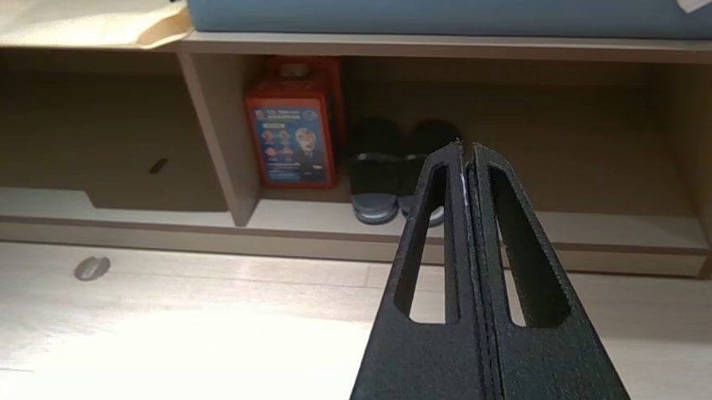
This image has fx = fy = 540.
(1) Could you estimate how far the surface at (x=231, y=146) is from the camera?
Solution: approximately 90.5 centimeters
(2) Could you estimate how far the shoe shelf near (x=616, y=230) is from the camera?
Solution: approximately 87.9 centimeters
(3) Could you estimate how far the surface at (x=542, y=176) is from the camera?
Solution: approximately 99.3 centimeters
